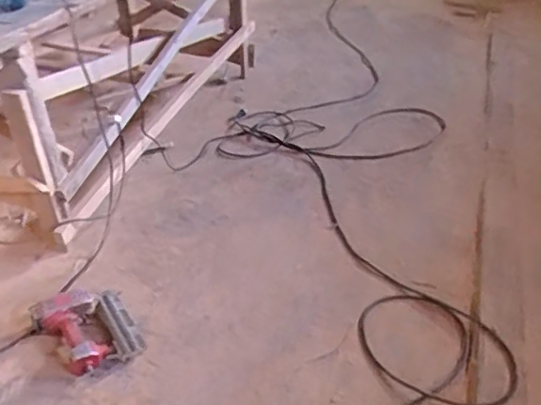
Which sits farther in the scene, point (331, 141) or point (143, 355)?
point (331, 141)

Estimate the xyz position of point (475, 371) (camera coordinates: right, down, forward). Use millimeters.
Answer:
(485, 400, 1368)

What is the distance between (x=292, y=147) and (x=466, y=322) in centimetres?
125.9

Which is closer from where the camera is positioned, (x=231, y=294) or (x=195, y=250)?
(x=231, y=294)

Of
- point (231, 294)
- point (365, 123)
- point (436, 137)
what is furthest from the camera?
point (436, 137)

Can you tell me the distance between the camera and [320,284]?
5.605ft

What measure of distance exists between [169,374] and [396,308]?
0.643 m

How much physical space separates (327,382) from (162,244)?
31.94 inches

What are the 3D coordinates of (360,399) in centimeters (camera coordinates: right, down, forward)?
(20.8, 45.5, 132.6)

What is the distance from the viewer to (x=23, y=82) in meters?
1.625

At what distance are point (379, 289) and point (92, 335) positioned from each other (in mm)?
817

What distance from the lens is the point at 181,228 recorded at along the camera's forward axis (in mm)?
2034

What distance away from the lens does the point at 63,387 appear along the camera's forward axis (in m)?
1.369

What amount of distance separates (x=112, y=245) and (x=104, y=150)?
343 mm

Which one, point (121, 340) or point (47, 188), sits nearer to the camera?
point (121, 340)

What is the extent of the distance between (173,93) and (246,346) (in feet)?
5.330

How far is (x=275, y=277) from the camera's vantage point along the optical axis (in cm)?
172.9

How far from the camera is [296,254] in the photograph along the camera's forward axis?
73.28 inches

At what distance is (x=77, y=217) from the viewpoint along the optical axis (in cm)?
182.7

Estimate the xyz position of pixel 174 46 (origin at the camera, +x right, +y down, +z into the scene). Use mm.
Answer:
(-464, -755, 2781)

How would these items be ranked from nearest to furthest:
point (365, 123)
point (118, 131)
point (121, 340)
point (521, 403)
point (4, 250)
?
point (521, 403)
point (121, 340)
point (4, 250)
point (118, 131)
point (365, 123)

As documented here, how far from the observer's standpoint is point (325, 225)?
2033 mm

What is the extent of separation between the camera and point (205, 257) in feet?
6.124
